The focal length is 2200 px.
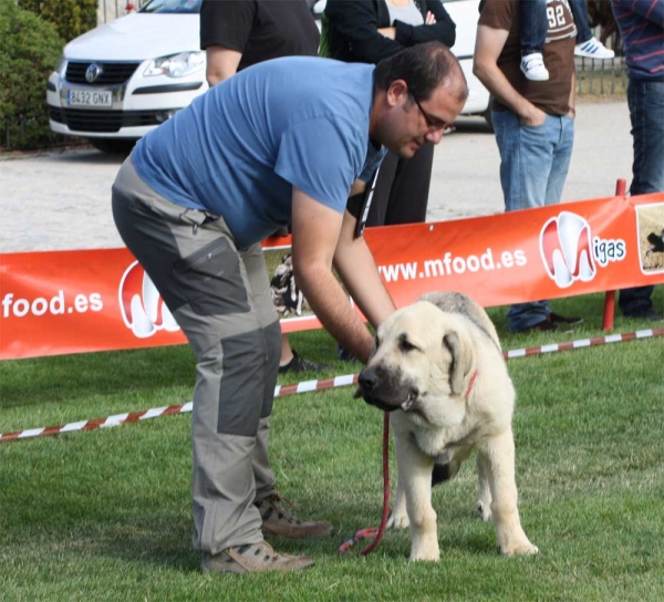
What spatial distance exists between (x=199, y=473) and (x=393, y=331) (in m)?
0.83

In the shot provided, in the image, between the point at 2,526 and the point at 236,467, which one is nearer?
the point at 236,467

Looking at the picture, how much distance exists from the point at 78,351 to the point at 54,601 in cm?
492

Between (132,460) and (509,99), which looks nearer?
(132,460)

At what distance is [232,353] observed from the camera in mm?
7446

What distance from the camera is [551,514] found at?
27.9 feet

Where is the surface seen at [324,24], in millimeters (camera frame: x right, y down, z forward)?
(-41, -1589, 12635)

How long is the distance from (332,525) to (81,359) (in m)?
5.73

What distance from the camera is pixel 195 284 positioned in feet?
24.5

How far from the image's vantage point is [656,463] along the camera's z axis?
9.75 meters

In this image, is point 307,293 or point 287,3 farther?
point 287,3

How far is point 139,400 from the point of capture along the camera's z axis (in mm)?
12342

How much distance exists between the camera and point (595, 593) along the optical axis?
6897 millimetres

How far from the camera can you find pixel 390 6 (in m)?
12.6

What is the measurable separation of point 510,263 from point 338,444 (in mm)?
3765

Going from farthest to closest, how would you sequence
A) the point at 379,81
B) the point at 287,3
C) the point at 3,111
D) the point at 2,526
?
the point at 3,111
the point at 287,3
the point at 2,526
the point at 379,81

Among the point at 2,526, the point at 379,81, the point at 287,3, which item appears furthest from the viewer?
the point at 287,3

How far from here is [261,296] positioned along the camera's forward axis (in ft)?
27.1

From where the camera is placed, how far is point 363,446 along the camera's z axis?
34.7 feet

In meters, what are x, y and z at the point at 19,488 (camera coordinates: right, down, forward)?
(-1.40, 0.84, 9.82)

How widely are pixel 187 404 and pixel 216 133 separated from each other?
4629 mm

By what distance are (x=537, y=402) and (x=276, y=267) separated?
1993mm

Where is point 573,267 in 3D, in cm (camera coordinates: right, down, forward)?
(159, -22, 1448)
